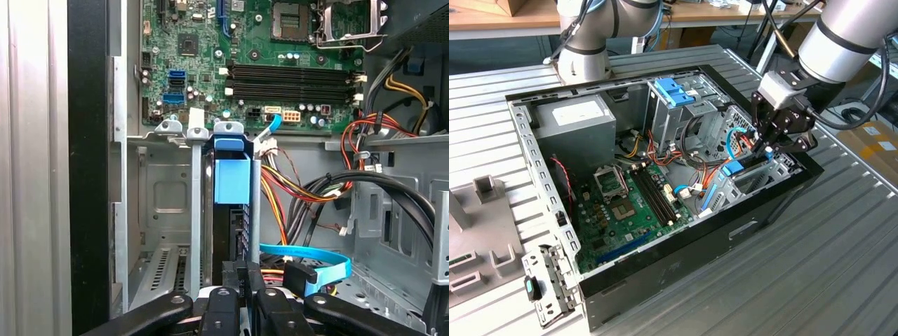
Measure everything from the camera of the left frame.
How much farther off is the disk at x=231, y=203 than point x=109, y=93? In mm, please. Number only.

23

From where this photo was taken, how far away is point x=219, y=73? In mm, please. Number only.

285

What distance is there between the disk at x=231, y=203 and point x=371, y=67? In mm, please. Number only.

278

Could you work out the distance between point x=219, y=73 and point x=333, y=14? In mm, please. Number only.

152

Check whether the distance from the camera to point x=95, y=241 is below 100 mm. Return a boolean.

False

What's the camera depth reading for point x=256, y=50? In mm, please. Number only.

306

